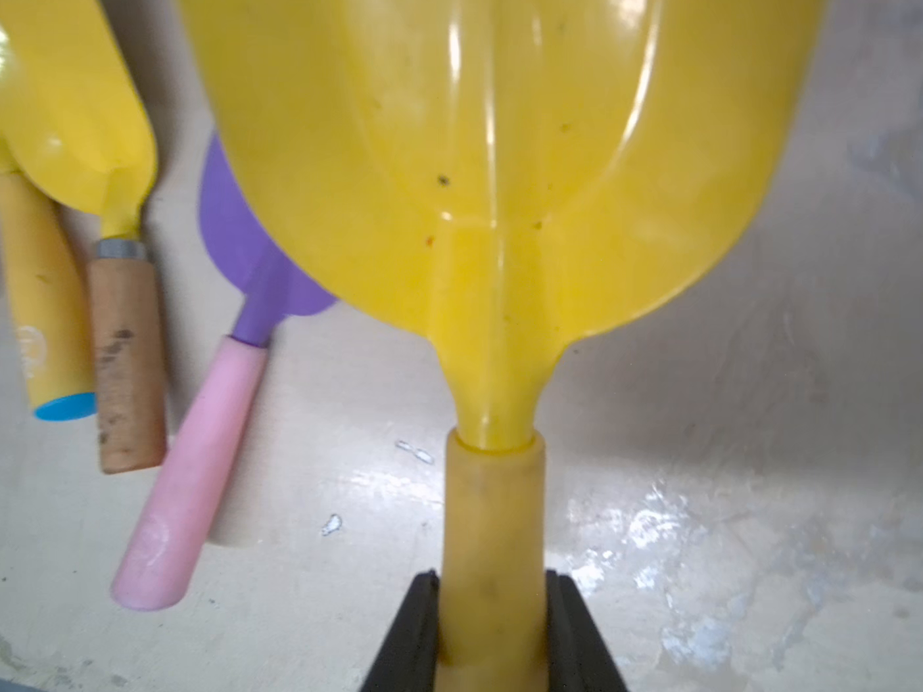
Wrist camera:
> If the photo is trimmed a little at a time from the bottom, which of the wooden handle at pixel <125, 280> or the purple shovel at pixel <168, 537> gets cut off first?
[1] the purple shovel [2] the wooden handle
[1] the purple shovel
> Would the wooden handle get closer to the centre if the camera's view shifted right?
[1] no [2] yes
[1] no
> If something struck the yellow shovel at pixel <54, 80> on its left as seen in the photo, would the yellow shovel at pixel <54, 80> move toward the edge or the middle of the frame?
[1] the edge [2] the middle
[2] the middle
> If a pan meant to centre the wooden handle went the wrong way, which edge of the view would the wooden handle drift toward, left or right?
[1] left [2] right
[1] left
